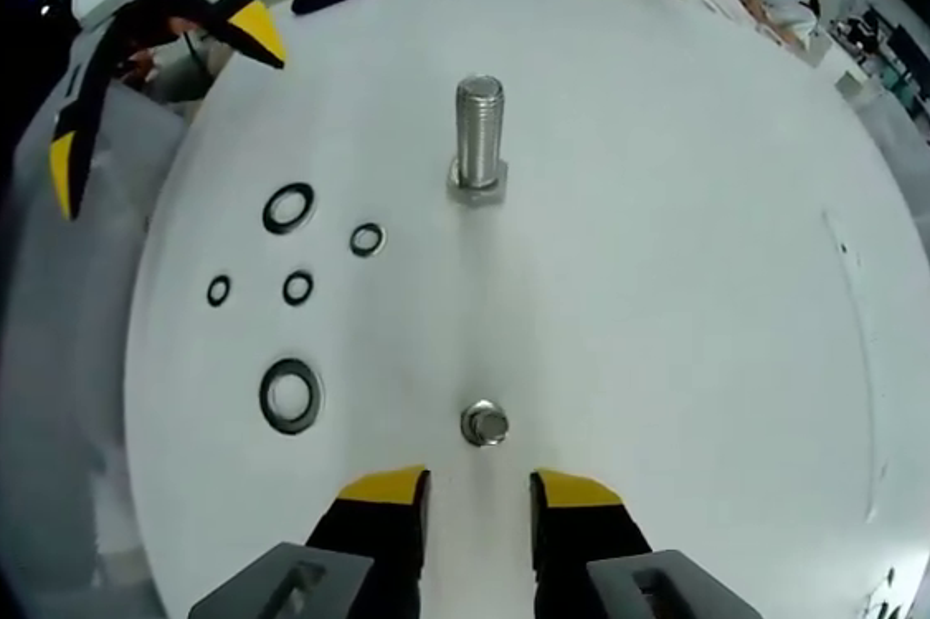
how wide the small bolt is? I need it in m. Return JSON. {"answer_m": 0.019}
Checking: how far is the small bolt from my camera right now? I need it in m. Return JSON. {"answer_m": 0.142}
